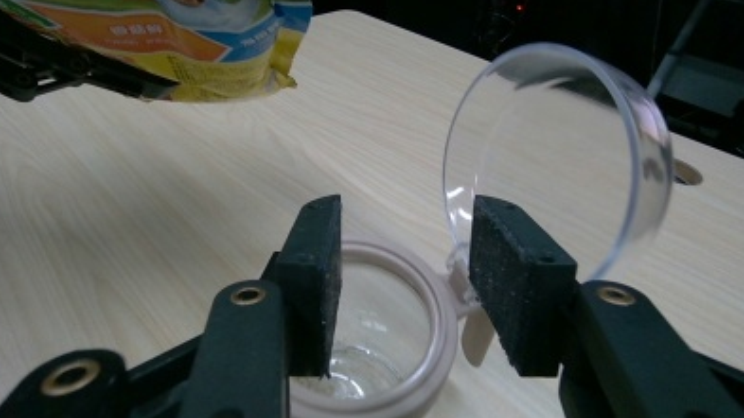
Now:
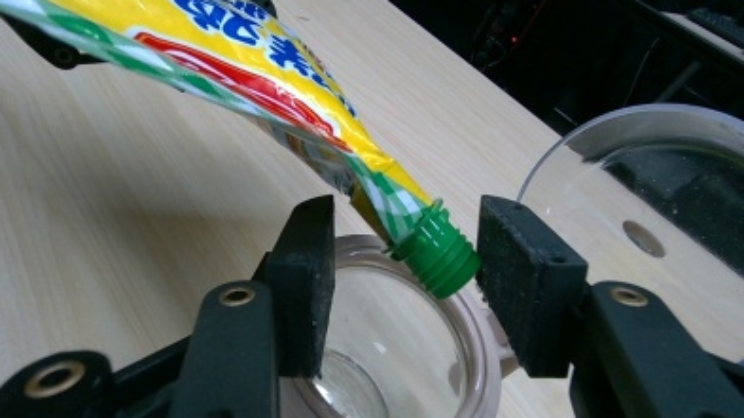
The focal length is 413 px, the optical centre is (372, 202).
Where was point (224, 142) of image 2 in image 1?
[230, 188]
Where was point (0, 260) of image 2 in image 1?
[64, 327]
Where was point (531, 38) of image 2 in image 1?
[536, 1]
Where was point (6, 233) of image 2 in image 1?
[66, 306]
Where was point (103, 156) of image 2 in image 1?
[131, 225]
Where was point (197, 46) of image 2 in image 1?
moved
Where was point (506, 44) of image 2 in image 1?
[512, 15]
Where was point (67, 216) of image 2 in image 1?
[109, 282]
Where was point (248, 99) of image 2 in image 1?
moved
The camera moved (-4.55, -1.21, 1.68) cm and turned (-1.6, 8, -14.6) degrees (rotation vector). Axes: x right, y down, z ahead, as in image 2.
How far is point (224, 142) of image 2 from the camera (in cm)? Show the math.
Same point in image 1: (230, 188)
Lens distortion: small
Without the rotation = (230, 188) rotated by (1.6, -8, 14.6) degrees = (172, 130)
Shift in x = 172 - 224 = -52 px
Pixels from centre = 172 - 372 = -200 px
Depth = (focal length * move right - pixels from centre * move ahead) / shift = (413 * (-4.55) - (-200) * 1.68) / (-52) = (-1879.15 - (-336)) / (-52) = -1543.15 / (-52) = 29.7 cm
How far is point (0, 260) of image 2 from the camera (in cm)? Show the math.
Same point in image 1: (64, 327)
Lens distortion: small
Without the rotation = (64, 327) rotated by (1.6, -8, 14.6) degrees = (-59, 231)
Shift in x = -59 - 0 = -59 px
Pixels from centre = -59 - 372 = -431 px
Depth = (focal length * move right - pixels from centre * move ahead) / shift = (413 * (-4.55) - (-431) * 1.68) / (-59) = (-1879.15 - (-724.08)) / (-59) = -1155.07 / (-59) = 19.6 cm
